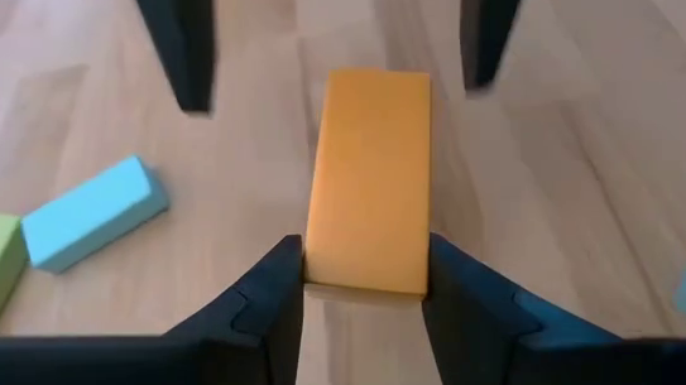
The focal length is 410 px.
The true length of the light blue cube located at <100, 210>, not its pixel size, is 6 cm.
